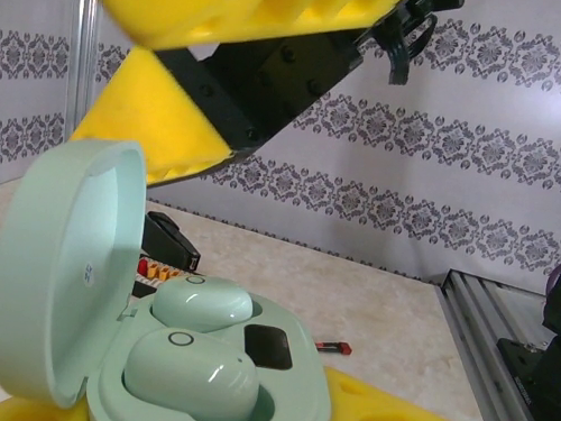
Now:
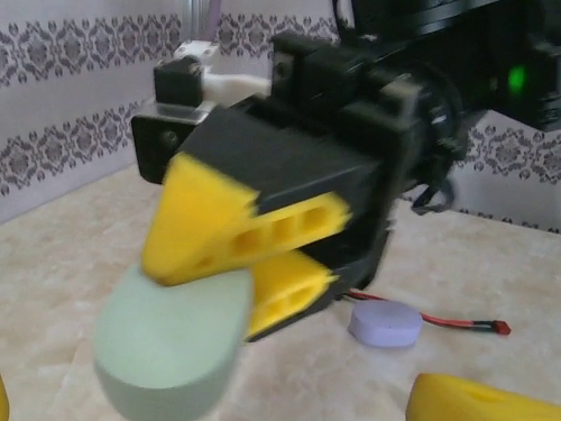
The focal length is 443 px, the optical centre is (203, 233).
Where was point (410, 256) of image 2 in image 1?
[273, 286]
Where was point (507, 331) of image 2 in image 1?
[349, 351]
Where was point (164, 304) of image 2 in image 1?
moved
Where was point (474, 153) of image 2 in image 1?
[325, 199]
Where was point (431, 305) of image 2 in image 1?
hidden
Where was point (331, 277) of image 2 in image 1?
moved
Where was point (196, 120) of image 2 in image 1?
hidden
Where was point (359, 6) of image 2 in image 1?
moved
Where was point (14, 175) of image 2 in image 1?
out of view
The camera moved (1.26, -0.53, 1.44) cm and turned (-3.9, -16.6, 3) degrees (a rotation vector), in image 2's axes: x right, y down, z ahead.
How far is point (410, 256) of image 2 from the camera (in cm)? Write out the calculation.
In image 1: (273, 286)
Lens distortion: small
Without the rotation = (273, 286) rotated by (3.9, 16.6, -3) degrees = (416, 251)
Shift in x = 416 - 410 = 6 px, too small to triangulate
Depth by eye: about 51.8 cm
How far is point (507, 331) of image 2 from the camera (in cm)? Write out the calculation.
In image 1: (349, 351)
Lens distortion: small
Without the rotation = (349, 351) rotated by (3.9, 16.6, -3) degrees = (514, 322)
Shift in y = 322 - 331 = -9 px, too small to triangulate
Depth by eye: about 39.5 cm
